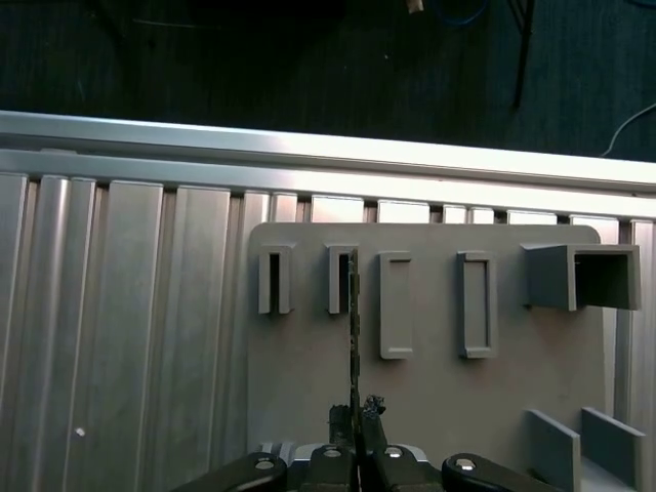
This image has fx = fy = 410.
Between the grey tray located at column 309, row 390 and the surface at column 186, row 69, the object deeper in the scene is the surface at column 186, row 69.
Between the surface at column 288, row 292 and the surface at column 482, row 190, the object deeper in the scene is the surface at column 482, row 190.
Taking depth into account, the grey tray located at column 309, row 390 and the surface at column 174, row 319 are eighty-seven millimetres apart.
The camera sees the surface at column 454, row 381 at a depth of two hundred thirty-three millimetres.
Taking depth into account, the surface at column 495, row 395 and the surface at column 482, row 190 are one hundred twenty-one millimetres apart.
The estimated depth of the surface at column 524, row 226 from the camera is two hundred forty millimetres.
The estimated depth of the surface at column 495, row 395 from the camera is two hundred thirty-four millimetres.
